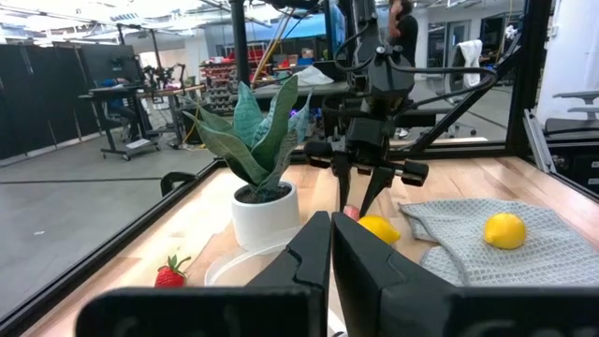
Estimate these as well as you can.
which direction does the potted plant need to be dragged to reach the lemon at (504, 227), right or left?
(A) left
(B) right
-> B
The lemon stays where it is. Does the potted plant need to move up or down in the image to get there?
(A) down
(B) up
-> A
